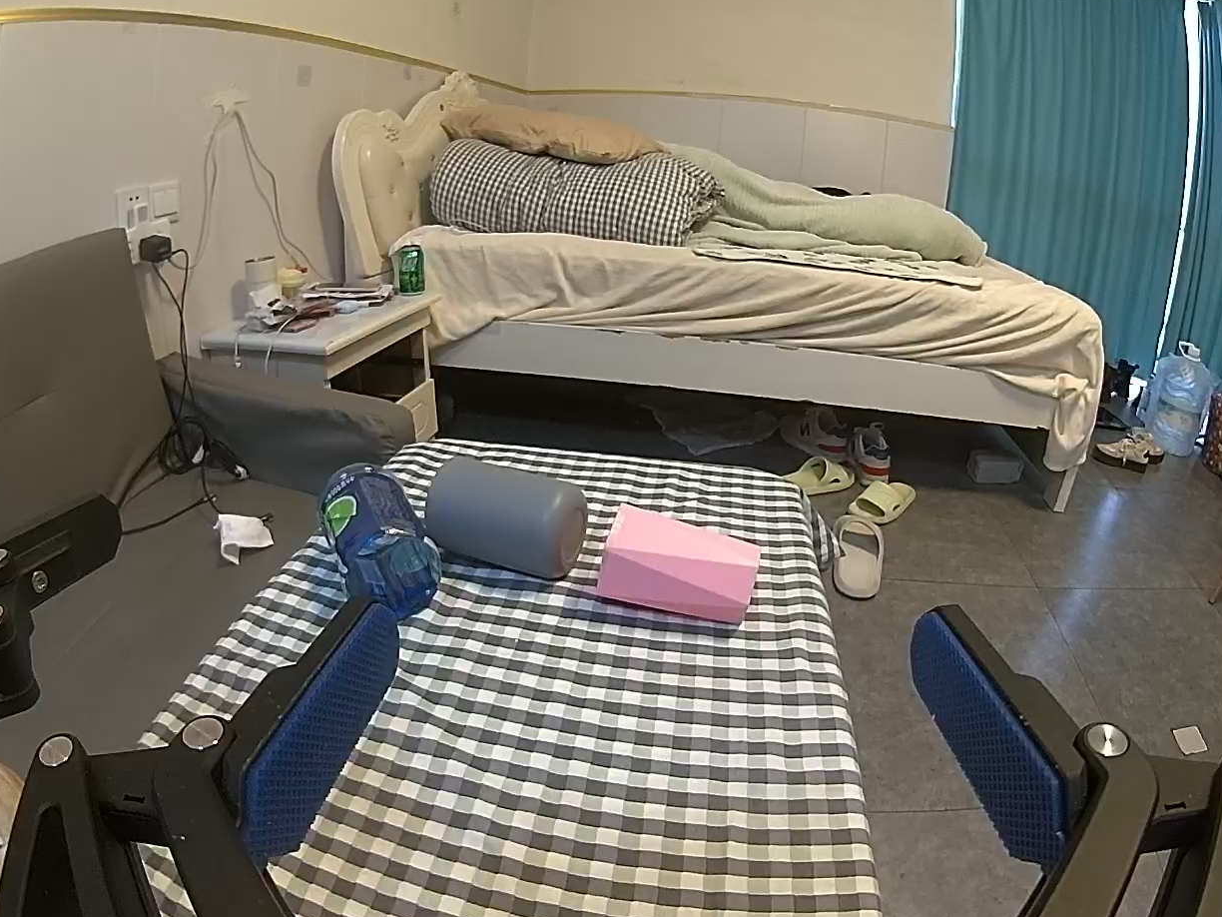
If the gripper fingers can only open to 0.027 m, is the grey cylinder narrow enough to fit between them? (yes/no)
no

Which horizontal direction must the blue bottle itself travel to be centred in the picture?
right

